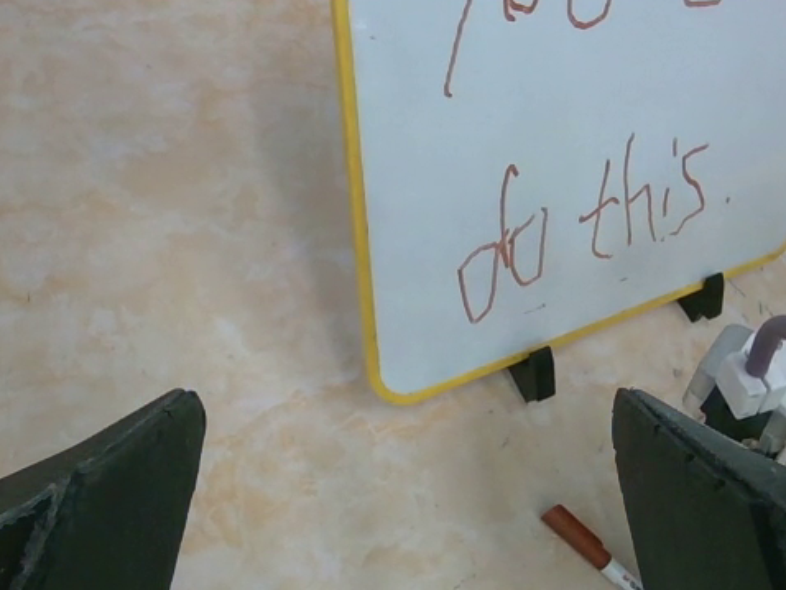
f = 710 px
whats the distance gripper tips -> the whiteboard at (586, 63)
Answer: Something like 10.3 inches.
If we only count the gripper's forward direction, how far is the marker at (561, 521) from the fingertips?
Answer: Roughly 3.2 inches.
You're trying to reach the marker at (561, 521). Move left or right?
Answer: That's right.
